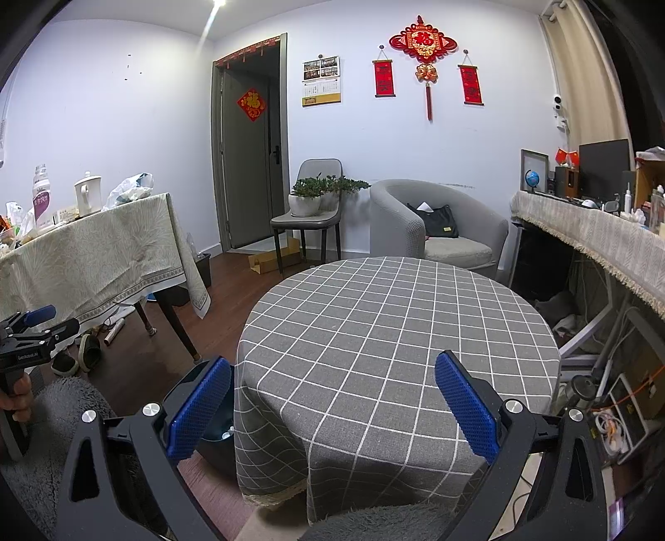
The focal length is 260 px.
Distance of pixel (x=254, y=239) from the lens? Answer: 2.79 metres
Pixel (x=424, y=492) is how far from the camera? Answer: 0.17 metres
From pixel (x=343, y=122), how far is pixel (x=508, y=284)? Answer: 1.63 metres
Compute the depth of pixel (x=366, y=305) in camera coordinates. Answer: 0.40 metres
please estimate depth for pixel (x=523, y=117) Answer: 1.12 metres
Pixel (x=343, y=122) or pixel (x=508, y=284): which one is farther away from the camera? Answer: Pixel (x=343, y=122)
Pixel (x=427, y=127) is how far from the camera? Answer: 1.44 metres
